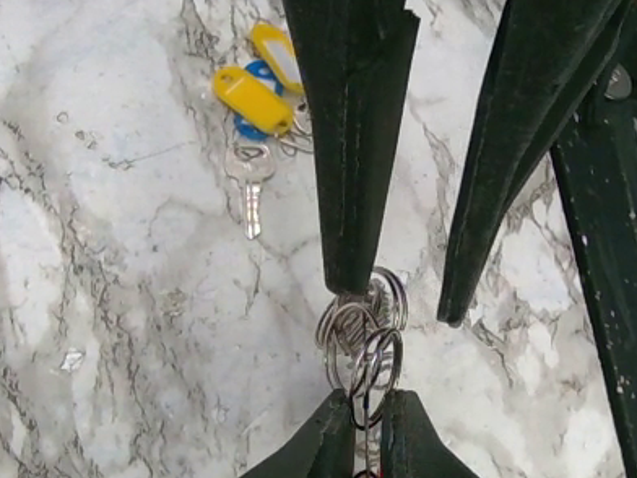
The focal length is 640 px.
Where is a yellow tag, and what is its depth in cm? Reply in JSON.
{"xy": [236, 85], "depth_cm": 33.6}
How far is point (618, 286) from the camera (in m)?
0.388
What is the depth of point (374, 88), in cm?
12.0
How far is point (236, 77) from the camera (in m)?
0.338
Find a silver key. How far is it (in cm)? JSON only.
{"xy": [251, 163], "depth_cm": 33.3}
